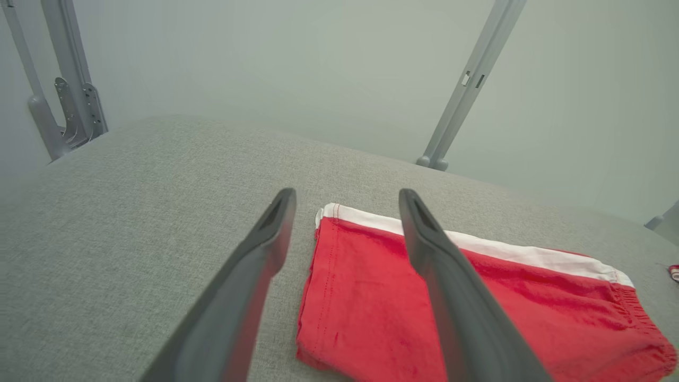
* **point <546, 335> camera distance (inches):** 8
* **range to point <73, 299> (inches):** 6
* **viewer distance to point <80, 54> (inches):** 22
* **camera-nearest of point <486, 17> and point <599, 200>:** point <486, 17>
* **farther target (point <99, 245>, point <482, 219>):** point <482, 219>
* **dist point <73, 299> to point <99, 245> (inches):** 2
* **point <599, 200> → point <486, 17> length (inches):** 29
